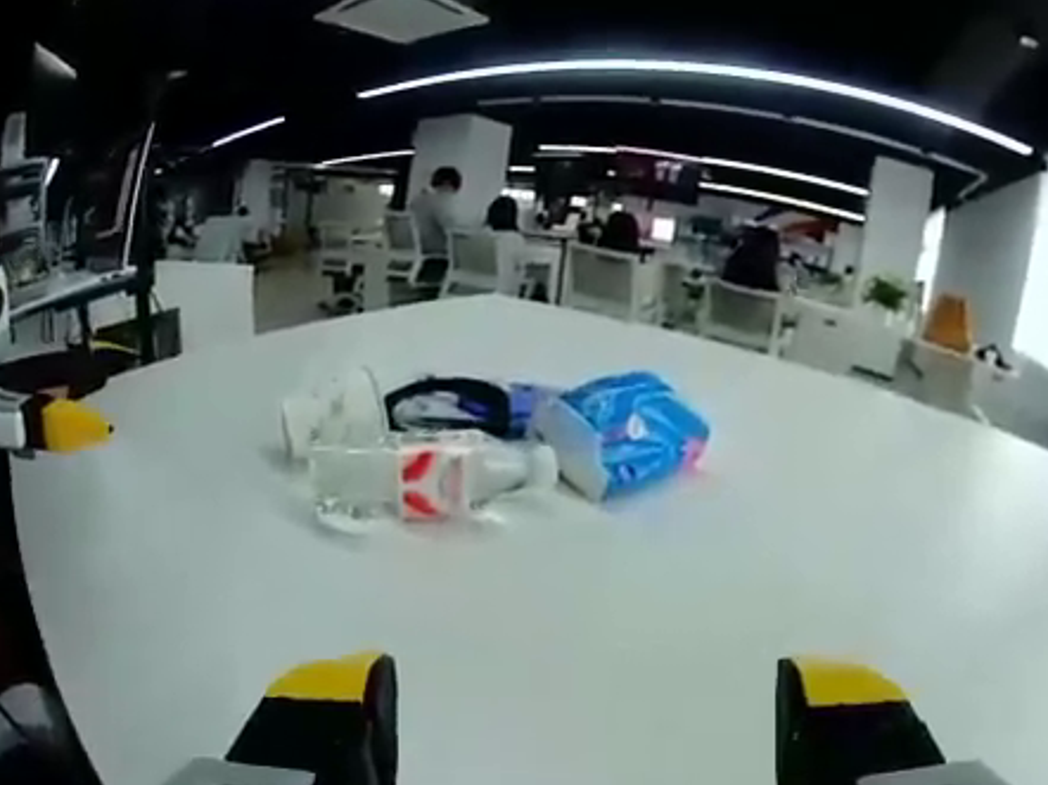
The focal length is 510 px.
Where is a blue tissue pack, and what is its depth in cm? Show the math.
Position in the image: (622, 432)
Edge pixels: (600, 381), (648, 484)
Span in the image = √((648 - 600)² + (484 - 381)²) = 114 px
Actual span ≈ 9.7 cm
Distance from the camera = focal length · actual span / span in the image = 510 · 9.7 / 114 = 43.4 cm
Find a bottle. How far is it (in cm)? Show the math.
Position in the image: (401, 477)
Edge pixels: (431, 435), (435, 521)
Span in the image = √((435 - 431)² + (521 - 435)²) = 86 px
Actual span ≈ 6.0 cm
Distance from the camera = focal length · actual span / span in the image = 510 · 6.0 / 86 = 35.6 cm
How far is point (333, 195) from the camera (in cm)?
489.7
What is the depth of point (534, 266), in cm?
372.5
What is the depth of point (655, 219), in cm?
351.9
